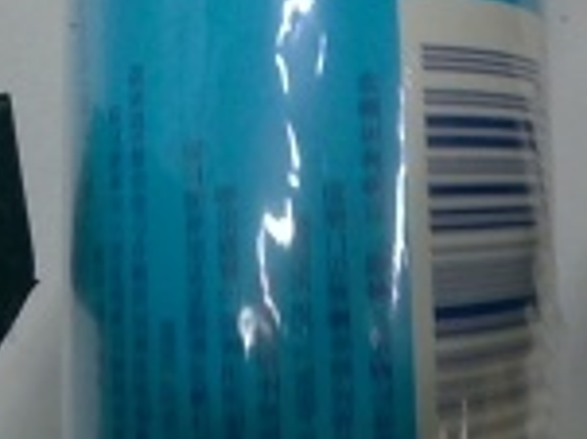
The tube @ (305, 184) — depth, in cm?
8.1 cm or so.
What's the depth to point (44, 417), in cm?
Around 13.3 cm.
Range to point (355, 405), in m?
Roughly 0.081 m.
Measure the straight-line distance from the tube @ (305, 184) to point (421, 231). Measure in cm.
Estimated: 1.2 cm.
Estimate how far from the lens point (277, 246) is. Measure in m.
Close to 0.081 m.
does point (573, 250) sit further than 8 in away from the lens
No.
